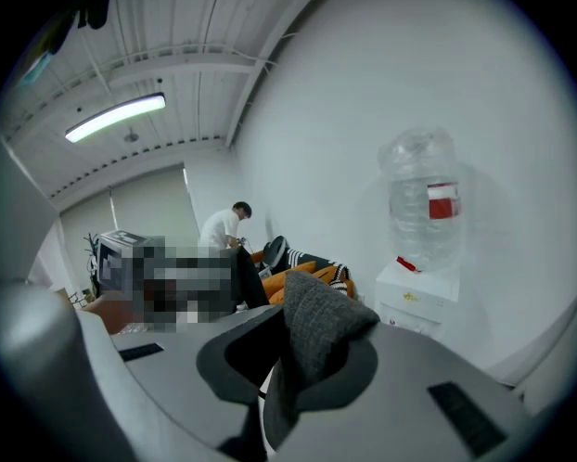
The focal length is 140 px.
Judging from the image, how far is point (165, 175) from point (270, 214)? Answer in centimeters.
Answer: 243.2
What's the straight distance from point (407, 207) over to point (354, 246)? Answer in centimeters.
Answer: 56.8
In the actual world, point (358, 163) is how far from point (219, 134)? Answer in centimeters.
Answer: 295.0
